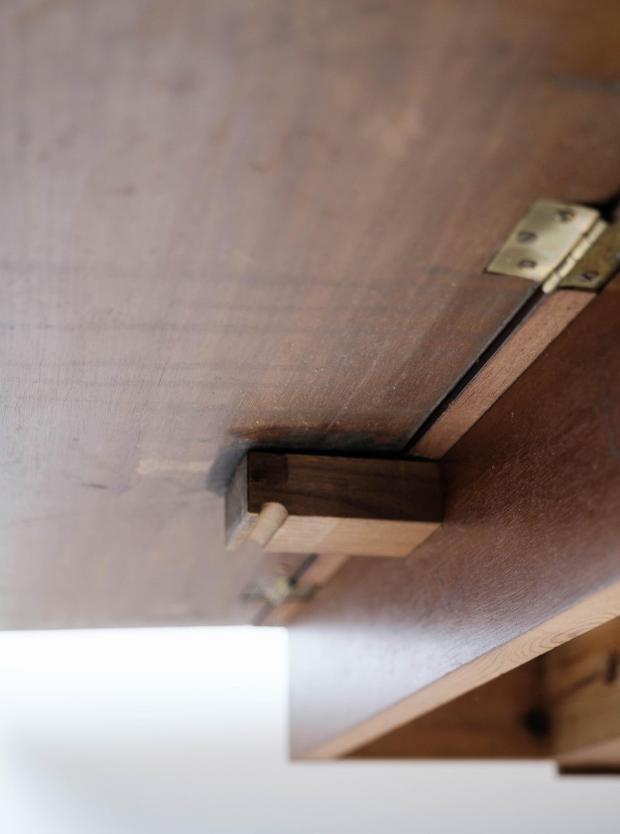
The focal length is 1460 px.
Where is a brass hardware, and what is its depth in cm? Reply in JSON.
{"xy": [280, 592], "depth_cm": 97.0}
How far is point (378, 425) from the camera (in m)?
0.71
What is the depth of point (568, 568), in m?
0.62
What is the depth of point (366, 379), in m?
0.66
